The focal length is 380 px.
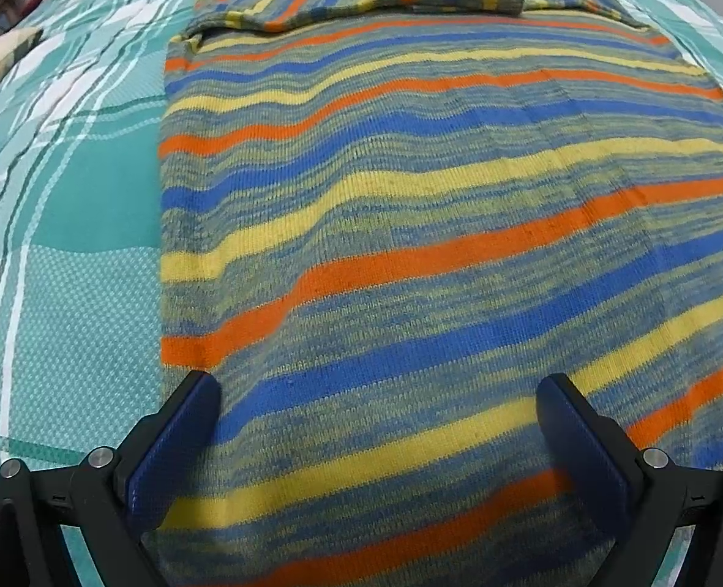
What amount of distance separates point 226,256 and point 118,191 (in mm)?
66

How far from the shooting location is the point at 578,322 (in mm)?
95

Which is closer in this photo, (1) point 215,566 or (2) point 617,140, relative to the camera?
(1) point 215,566

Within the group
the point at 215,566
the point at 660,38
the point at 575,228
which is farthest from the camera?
the point at 660,38

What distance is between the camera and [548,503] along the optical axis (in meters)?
0.079

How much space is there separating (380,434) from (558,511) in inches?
2.10

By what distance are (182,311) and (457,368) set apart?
8.0 centimetres

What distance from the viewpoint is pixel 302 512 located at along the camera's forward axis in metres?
0.082

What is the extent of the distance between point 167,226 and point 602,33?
297 mm

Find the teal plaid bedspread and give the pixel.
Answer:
(45, 232)

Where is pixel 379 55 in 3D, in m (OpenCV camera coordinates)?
(0.008, -0.117, 0.161)

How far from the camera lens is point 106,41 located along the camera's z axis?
228 millimetres

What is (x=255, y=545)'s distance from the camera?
0.079m

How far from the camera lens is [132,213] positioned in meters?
0.121

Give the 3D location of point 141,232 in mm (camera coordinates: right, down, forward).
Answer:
(-79, -20, 118)

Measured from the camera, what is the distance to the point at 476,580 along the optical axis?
0.244 ft

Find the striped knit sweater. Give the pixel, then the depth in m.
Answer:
[443,244], 0.108 m

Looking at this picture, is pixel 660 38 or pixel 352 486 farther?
pixel 660 38

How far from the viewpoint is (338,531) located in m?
0.080
